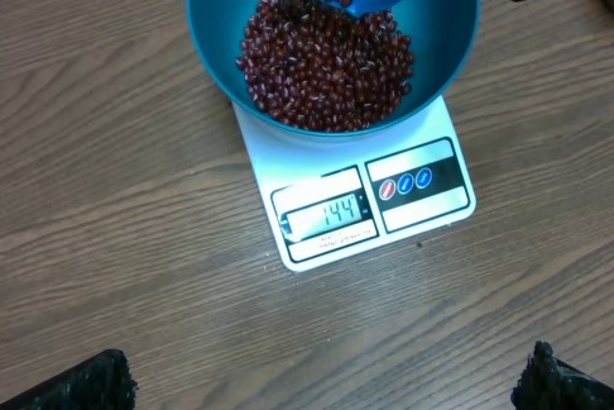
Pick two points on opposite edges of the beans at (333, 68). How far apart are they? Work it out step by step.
Actual size ~ 11.6 cm
Opposite edges: (241, 55), (407, 79)
Size in pixels = sqrt((407 - 241)**2 + (79 - 55)**2) = 168 px
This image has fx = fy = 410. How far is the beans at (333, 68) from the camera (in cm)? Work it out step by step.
Depth = focal length * actual size / size in pixels = 410 * 11.6 / 168 = 28.3 cm
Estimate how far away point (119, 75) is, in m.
0.329
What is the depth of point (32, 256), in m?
0.313
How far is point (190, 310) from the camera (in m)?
0.312
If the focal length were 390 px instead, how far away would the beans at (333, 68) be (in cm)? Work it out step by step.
Depth = focal length * actual size / size in pixels = 390 * 11.6 / 168 = 26.9 cm
